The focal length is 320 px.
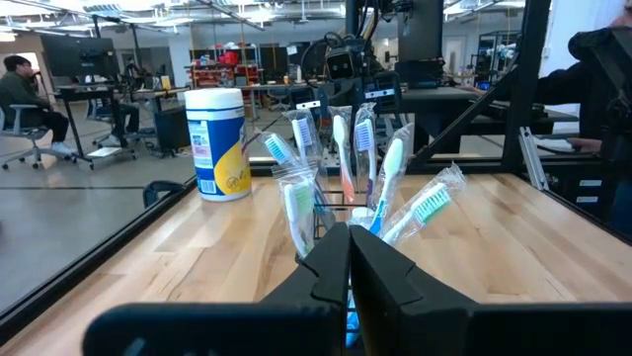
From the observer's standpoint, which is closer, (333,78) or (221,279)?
(221,279)

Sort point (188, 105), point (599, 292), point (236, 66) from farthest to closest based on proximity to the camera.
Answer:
1. point (236, 66)
2. point (188, 105)
3. point (599, 292)

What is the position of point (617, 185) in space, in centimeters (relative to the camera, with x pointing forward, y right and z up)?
(78.9, 74.4, -0.9)

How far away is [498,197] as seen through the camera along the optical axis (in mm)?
662

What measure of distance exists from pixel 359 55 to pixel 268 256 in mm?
363

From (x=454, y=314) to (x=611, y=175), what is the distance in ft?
3.353

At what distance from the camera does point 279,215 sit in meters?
0.617

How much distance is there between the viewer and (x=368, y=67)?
1.798 ft

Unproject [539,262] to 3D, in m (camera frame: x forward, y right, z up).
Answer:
(0.439, 0.306, -0.112)

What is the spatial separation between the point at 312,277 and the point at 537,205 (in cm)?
69.5

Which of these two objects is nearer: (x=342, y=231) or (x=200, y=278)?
(x=342, y=231)

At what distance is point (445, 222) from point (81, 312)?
0.545 m

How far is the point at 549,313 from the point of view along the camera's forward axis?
0.035m

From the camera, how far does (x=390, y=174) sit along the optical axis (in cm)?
29.2

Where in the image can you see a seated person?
(20,84)

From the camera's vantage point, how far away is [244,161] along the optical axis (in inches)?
27.12

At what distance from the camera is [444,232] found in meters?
0.528

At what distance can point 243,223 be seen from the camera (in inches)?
22.97
